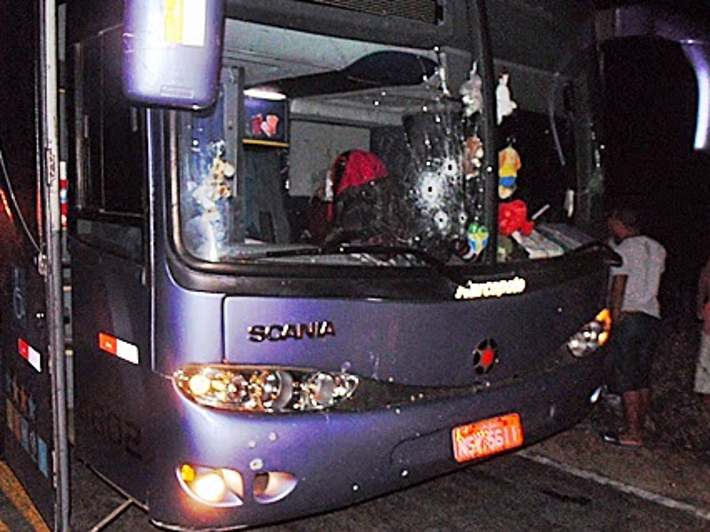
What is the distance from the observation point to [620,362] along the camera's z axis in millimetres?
5956

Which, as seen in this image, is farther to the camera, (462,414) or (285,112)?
(285,112)

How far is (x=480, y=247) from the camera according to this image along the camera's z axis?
12.3 feet

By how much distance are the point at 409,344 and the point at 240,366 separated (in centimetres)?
77

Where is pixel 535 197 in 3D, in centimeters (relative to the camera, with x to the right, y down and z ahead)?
(92, -35, 419)

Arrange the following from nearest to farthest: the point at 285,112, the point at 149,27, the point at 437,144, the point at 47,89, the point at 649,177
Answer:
the point at 149,27 → the point at 47,89 → the point at 437,144 → the point at 285,112 → the point at 649,177

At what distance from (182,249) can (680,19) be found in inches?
123

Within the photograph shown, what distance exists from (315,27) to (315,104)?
55.0 inches

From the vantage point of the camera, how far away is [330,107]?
4753 mm

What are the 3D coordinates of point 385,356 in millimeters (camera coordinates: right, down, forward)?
(126, 371, 3356)

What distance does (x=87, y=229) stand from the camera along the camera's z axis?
11.7 feet

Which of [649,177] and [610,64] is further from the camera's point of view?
[649,177]

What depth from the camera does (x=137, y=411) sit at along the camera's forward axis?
3255mm

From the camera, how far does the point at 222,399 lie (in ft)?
9.96

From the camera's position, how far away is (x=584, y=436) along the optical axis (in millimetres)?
5960

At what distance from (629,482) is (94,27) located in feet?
13.2

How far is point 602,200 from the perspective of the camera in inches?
185

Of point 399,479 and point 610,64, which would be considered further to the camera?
point 610,64

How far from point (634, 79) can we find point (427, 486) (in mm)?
4538

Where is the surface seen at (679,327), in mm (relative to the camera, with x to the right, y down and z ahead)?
(4095, 778, 10483)

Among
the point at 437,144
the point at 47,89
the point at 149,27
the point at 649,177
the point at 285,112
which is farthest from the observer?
the point at 649,177

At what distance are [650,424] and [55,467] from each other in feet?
15.4

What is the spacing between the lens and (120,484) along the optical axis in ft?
11.3
